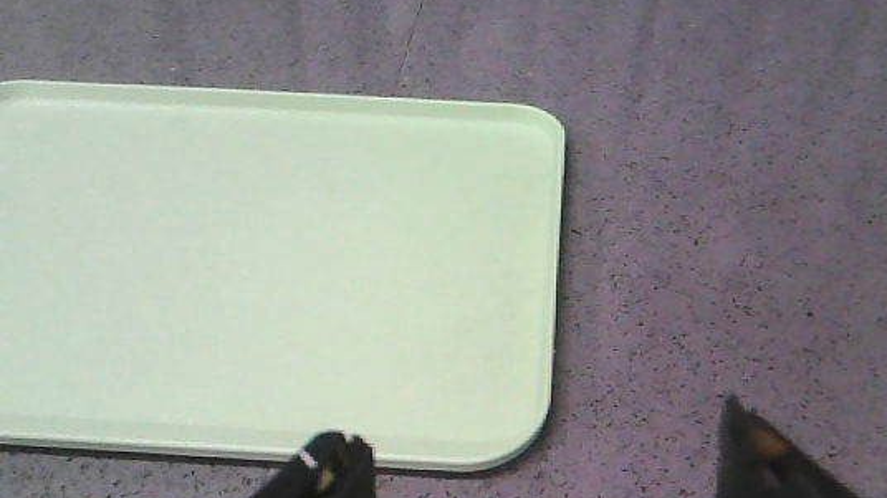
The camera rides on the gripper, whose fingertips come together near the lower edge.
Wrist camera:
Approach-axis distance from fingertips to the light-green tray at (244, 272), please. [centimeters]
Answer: Around 28.1 centimeters to go.
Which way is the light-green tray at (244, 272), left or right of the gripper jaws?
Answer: Easy: left.
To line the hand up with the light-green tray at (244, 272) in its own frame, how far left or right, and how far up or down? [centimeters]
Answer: Go 14.5 centimeters to the left and 7.8 centimeters down.
